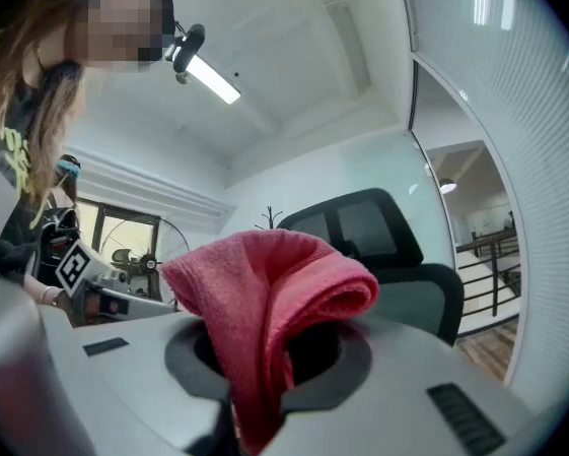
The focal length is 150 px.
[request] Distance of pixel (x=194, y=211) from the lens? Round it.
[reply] I'd say 242 cm.
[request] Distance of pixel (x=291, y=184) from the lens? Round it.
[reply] I'd say 209 cm.
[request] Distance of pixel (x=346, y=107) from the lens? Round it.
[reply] I'd say 192 cm.
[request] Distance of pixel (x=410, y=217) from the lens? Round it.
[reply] I'd say 128 cm.
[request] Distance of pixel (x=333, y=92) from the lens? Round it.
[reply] I'd say 194 cm.
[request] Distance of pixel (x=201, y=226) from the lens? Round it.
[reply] I'd say 255 cm.
